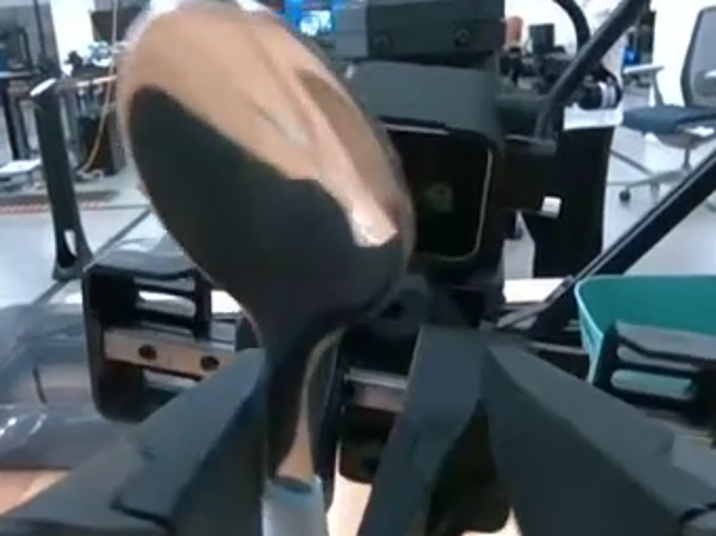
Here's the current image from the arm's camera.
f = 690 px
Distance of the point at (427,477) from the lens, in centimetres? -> Approximately 15.0 centimetres.
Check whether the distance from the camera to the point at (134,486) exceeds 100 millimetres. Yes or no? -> no
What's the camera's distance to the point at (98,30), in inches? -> The camera is 184.6 inches from the point at (98,30).
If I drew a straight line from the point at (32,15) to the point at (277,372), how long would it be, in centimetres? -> Roughly 546.2 centimetres.
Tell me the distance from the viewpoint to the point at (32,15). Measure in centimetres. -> 470.3 centimetres, roughly.
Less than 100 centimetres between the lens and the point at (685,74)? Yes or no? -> no
